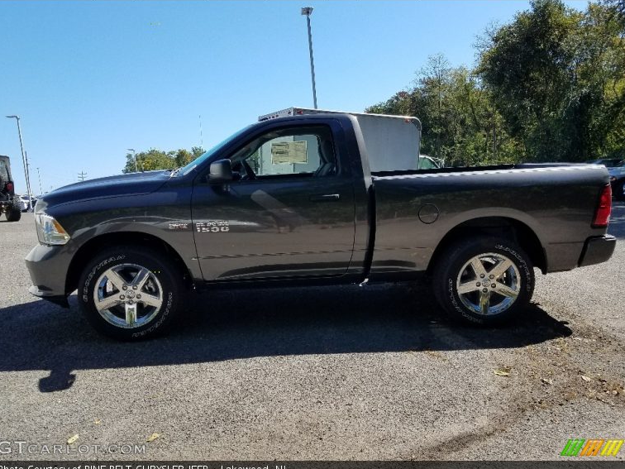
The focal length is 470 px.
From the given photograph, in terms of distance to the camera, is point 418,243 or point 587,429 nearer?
point 587,429

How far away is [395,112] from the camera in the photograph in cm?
4654

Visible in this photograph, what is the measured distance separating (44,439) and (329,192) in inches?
109

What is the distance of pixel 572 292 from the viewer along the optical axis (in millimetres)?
5544

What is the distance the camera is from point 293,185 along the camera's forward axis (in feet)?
13.9

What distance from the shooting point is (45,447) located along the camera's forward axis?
8.87 feet

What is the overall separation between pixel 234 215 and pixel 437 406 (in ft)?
7.47

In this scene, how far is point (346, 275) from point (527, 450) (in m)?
2.21

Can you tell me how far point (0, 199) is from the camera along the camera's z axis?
16913 millimetres

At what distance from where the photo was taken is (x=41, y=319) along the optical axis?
4975mm

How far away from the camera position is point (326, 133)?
4.44 metres

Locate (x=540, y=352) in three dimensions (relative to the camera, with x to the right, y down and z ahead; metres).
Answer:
(1.86, 0.97, 3.83)

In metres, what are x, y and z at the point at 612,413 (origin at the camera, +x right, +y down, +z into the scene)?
(1.86, 1.11, 2.90)

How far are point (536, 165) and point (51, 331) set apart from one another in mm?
5111

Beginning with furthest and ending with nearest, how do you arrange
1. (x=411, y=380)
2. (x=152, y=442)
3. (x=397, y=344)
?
(x=397, y=344), (x=411, y=380), (x=152, y=442)

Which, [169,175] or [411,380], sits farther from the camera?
[169,175]

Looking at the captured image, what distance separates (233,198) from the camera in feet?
13.7

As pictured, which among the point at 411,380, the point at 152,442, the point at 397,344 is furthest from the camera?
the point at 397,344

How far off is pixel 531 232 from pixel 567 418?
6.54ft

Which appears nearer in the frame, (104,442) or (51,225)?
(104,442)

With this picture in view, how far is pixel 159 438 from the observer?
9.03 feet

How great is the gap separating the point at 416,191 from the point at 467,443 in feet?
7.35

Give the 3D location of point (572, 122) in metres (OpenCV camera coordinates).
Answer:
(12.97, -5.57, 23.18)
